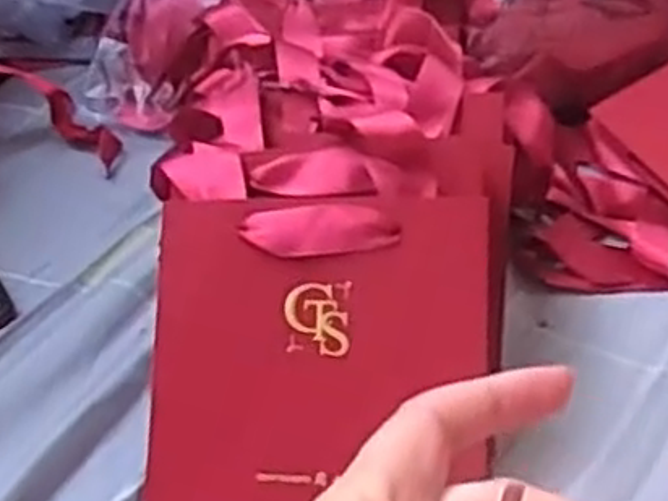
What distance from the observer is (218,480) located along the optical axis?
432mm

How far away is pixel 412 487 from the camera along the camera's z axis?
272 millimetres

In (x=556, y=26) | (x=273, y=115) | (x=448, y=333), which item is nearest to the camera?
(x=448, y=333)

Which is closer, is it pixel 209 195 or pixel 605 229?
pixel 209 195

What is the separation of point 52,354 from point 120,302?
4.9 centimetres

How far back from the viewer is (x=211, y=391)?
0.439 metres

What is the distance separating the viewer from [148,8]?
0.673 m

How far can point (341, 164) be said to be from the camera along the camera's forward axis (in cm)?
47.7

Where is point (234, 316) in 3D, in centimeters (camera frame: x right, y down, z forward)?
(-4.2, 2.8, 44.4)

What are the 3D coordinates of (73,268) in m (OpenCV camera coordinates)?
(-0.145, 0.010, 0.577)

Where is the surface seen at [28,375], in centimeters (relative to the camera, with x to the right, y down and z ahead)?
(-15.2, 6.2, 51.0)

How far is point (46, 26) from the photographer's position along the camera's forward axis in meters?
0.745

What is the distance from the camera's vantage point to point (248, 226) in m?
0.452

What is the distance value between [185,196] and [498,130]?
163mm

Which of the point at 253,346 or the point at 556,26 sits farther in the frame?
the point at 556,26

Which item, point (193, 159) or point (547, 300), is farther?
point (547, 300)

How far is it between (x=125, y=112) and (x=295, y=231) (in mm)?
273

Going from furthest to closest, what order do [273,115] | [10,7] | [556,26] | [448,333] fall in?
[10,7] → [556,26] → [273,115] → [448,333]

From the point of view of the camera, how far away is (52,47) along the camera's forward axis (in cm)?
79.5

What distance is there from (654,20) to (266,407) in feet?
1.071

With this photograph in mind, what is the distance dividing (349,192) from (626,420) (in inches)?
6.17

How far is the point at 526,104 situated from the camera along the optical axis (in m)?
0.546

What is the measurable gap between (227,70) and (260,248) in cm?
17.0
